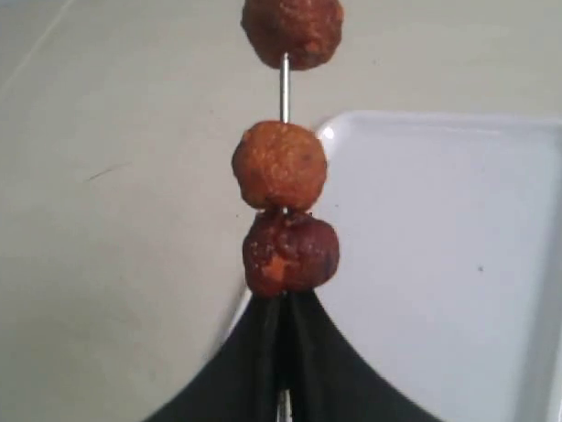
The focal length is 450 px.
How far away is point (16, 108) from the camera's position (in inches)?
25.77

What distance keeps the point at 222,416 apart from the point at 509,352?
0.741 feet

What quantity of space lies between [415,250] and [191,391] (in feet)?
0.792

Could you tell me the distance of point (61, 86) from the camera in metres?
0.625

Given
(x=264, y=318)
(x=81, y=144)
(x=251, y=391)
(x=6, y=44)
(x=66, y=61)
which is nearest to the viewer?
(x=251, y=391)

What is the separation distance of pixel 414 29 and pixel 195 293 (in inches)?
11.37

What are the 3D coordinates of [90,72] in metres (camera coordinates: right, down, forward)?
(-0.259, -0.188, 0.609)

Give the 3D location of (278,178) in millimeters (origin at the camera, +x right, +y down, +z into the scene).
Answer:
(-1, -8, 105)

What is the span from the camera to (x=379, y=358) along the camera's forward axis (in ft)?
0.893

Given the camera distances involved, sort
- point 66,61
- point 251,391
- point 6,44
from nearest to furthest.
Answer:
point 251,391, point 66,61, point 6,44

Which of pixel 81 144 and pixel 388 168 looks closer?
pixel 388 168

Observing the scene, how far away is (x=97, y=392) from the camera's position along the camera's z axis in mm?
353

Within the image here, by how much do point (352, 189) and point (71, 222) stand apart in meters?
0.301

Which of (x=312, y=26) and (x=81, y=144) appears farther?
(x=81, y=144)

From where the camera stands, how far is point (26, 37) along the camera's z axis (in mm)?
771

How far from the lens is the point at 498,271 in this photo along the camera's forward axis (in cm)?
26.6

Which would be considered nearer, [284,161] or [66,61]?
[284,161]

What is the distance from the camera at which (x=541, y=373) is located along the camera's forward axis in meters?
0.235

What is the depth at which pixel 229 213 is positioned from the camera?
0.379 meters

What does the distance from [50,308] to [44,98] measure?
0.346 meters

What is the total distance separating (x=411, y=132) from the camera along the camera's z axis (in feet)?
1.100

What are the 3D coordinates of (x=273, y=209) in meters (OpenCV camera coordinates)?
(-0.002, 0.000, 0.110)

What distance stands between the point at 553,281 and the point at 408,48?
0.730ft
